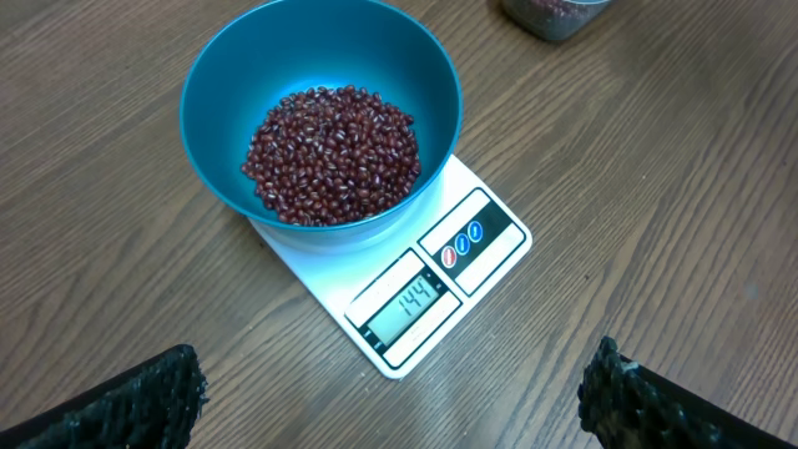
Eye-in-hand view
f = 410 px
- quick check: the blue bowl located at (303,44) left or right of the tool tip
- Left.
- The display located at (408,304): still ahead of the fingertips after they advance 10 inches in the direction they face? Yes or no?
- No.
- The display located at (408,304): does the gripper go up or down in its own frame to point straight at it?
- Down.
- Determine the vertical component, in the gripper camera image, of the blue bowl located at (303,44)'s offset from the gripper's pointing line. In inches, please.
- 2.4 inches up.
